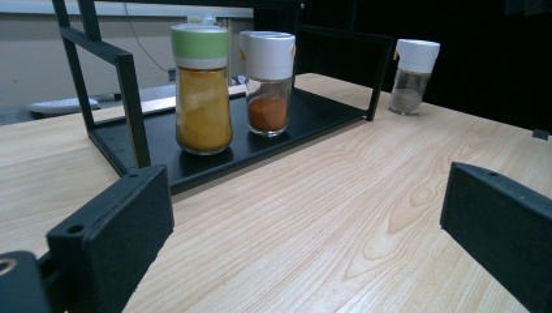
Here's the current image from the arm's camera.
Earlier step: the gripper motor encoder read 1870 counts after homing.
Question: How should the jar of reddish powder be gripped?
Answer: Grip it gently around its glass body and keep it upright, since glass can break.

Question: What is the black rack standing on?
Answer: The black rack is standing on a light wood-grain tabletop.

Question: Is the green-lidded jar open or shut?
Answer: The green-lidded jar is shut.

Question: depth from camera for the surface at <154, 222>
Reply in plain English.
Answer: The camera sees the surface at <154, 222> at a depth of 3.2 in.

Question: Estimate how far the rack jars at pixel <202, 91> lies from the surface at <100, 158> in the physical scene. Reply in plain English.
Answer: The Euclidean distance from the surface at <100, 158> to the rack jars at pixel <202, 91> measures 6.5 in.

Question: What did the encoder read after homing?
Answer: The encoder read 1870 counts after homing.

Question: the depth at the rack jars at pixel <202, 91>? Reply in plain English.
Answer: In camera coordinates, the rack jars at pixel <202, 91> have a depth of 13.1 in.

